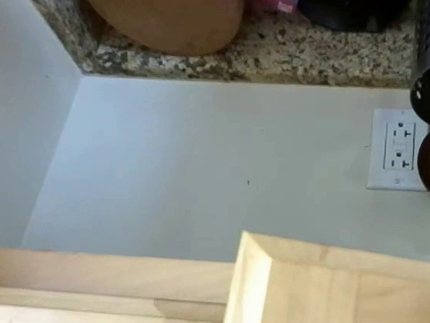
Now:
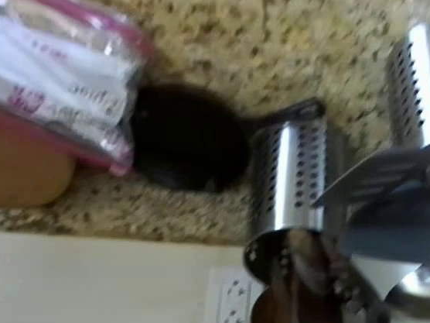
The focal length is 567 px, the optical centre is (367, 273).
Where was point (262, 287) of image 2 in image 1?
[428, 128]
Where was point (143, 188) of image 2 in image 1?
[306, 31]
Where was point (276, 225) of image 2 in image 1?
out of view
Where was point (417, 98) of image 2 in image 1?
out of view
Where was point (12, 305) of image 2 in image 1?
[199, 149]
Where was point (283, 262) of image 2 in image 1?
out of view
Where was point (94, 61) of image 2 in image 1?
out of view
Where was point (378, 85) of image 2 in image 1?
out of view
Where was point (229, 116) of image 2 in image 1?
out of view
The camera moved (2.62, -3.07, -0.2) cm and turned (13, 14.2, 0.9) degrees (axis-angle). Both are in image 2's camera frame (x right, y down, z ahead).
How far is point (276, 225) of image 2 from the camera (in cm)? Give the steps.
Match in image 1: out of view, so can't triangulate
Estimated depth ≈ 58.0 cm
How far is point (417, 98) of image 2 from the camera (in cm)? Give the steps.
Match in image 1: out of view, so can't triangulate
Estimated depth ≈ 54.8 cm
